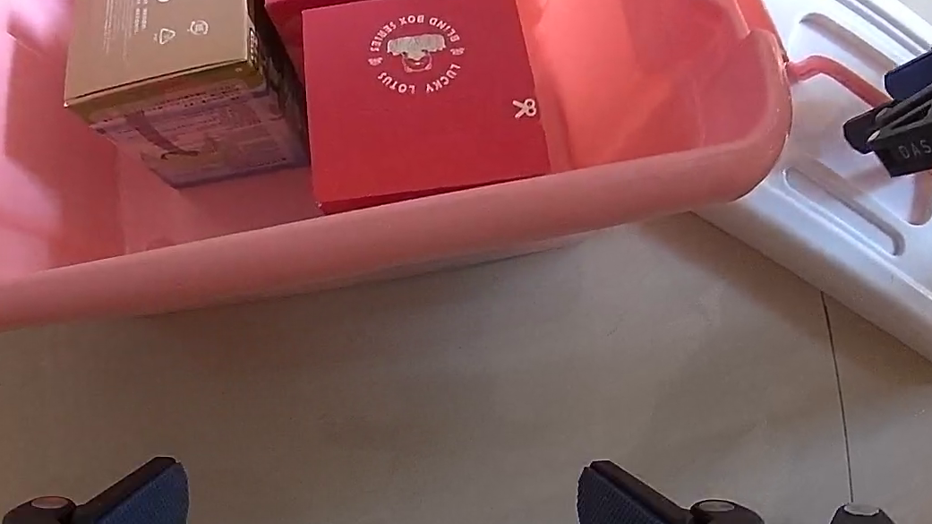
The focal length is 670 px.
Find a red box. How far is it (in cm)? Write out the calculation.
Location: (423, 100)
Edge pixels: (308, 114), (532, 74)
Span in pixels = √((532 − 308)² + (114 − 74)²) = 228 px
Physical span ≈ 7.0 cm
Depth = focal length × physical span ÷ span in pixels = 670 × 7.0 ÷ 228 = 20.6 cm
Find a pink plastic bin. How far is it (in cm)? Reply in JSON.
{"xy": [10, 217], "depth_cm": 23.5}
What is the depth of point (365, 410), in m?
0.305
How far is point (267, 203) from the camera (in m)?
0.318
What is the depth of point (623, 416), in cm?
29.2
